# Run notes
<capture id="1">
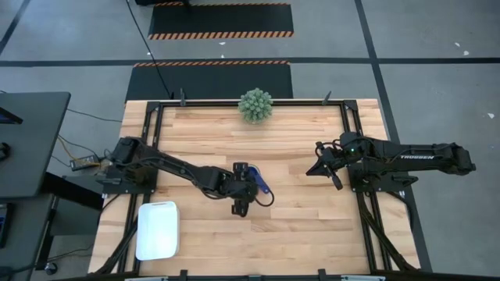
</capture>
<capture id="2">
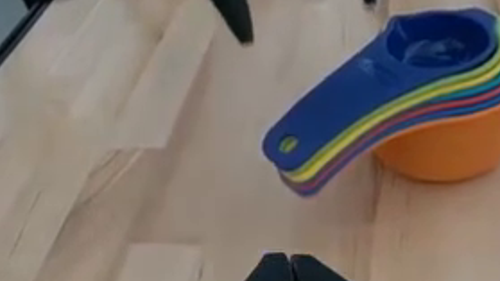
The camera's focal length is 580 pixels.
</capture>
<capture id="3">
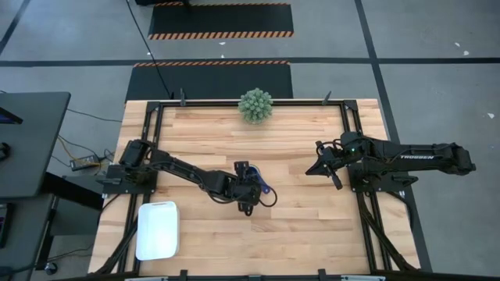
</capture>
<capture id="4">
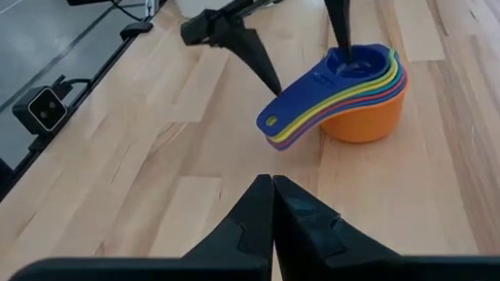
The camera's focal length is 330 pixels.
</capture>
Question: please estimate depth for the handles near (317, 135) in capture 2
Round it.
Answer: Looking through the camera, the handles near (317, 135) in capture 2 is about 11 in away.

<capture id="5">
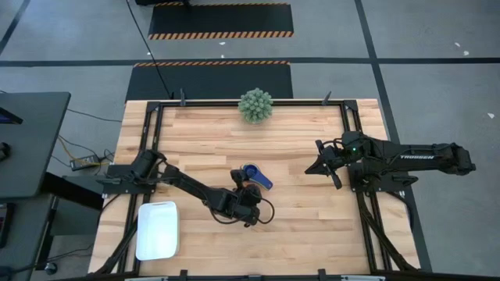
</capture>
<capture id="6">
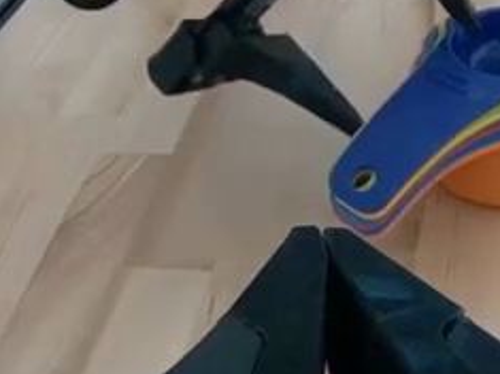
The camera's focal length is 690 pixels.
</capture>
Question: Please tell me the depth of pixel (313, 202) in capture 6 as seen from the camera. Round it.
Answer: The distance between the camera and pixel (313, 202) in capture 6 comes out to 14 in.

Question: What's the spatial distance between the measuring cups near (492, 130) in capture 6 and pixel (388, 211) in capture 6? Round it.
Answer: Going straight from the measuring cups near (492, 130) in capture 6 to pixel (388, 211) in capture 6 covers 2 in.

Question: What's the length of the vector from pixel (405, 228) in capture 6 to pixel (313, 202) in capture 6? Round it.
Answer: Between pixel (405, 228) in capture 6 and pixel (313, 202) in capture 6, the distance is 2 in.

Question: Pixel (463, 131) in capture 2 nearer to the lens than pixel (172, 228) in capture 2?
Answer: yes

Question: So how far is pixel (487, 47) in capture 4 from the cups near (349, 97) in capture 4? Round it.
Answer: Straight-line distance, pixel (487, 47) in capture 4 to the cups near (349, 97) in capture 4: 9 in.

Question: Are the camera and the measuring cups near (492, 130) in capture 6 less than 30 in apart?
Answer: yes

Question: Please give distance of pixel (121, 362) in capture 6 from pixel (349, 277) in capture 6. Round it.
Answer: The Euclidean distance from pixel (121, 362) in capture 6 to pixel (349, 277) in capture 6 measures 9 in.

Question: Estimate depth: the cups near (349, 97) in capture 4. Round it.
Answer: The distance between the camera and the cups near (349, 97) in capture 4 comes out to 11 in.

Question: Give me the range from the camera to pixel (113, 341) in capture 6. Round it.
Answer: Pixel (113, 341) in capture 6 appears at a camera distance of 12 in.

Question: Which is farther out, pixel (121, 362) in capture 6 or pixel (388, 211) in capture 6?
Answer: Comparing pixel (121, 362) in capture 6 with pixel (388, 211) in capture 6, the object at greater depth is pixel (121, 362) in capture 6.

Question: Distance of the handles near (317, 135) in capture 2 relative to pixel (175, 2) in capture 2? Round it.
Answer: The real-world distance between pixel (175, 2) in capture 2 and the handles near (317, 135) in capture 2 is approximately 12 in.

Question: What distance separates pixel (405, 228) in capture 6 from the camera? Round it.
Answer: Looking through the camera, pixel (405, 228) in capture 6 is about 13 in away.

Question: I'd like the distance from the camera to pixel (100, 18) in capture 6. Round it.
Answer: Pixel (100, 18) in capture 6 lies at roughly 21 in from the camera.

